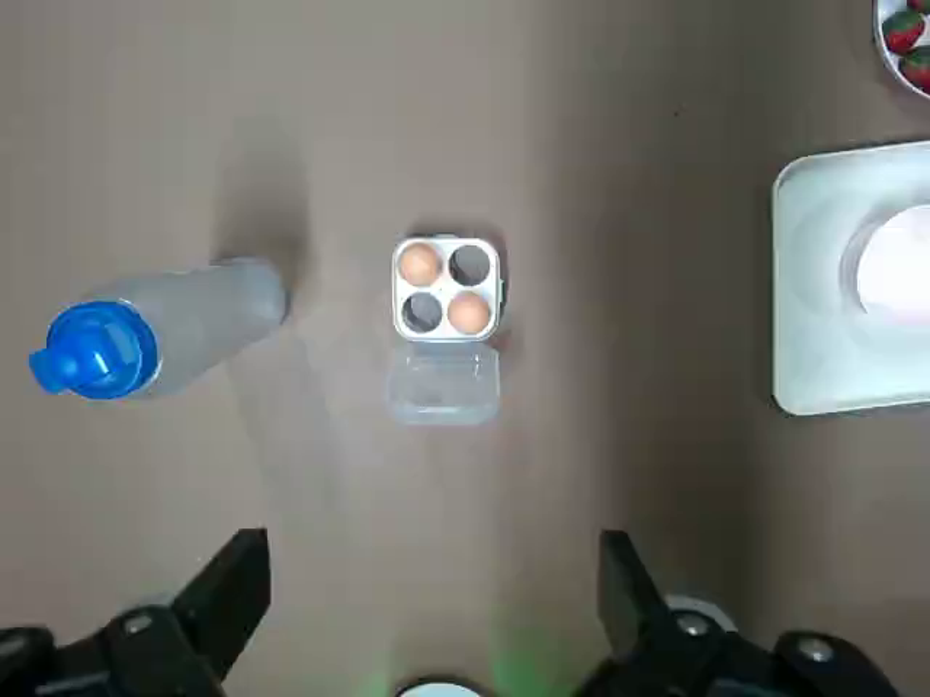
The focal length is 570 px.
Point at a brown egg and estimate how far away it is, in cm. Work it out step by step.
Pixel: (470, 312)
Opposite edges: (453, 298), (483, 328)
Size in pixels = √((483 - 453)² + (328 - 298)²) = 42 px
True size ≈ 4.1 cm
Distance from the camera = focal length × true size / size in pixels = 570 × 4.1 / 42 = 55.6 cm
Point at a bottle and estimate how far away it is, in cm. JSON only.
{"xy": [143, 334], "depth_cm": 35.9}
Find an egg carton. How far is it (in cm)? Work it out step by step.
Pixel: (422, 305)
Opposite edges: (393, 288), (503, 288)
Size in pixels = 503 - 393 = 110 px
True size ≈ 10.9 cm
Distance from the camera = focal length × true size / size in pixels = 570 × 10.9 / 110 = 56.5 cm
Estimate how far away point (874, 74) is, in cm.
53.3
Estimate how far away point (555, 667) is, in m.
0.691
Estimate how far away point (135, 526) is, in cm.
65.1
